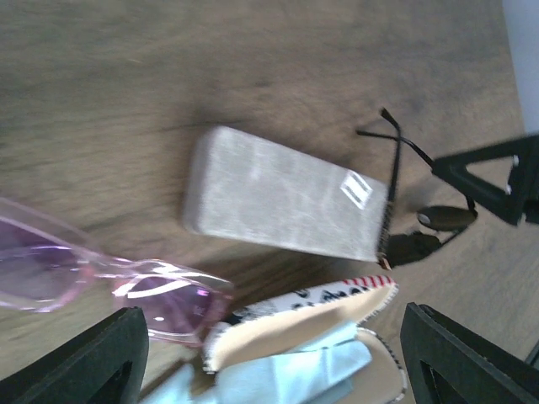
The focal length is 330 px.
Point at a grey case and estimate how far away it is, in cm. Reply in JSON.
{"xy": [257, 191], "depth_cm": 20.5}
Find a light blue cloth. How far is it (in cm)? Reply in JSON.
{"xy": [313, 372], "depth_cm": 24.0}
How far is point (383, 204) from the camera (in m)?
0.267
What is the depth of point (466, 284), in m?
0.398
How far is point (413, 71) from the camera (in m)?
0.349
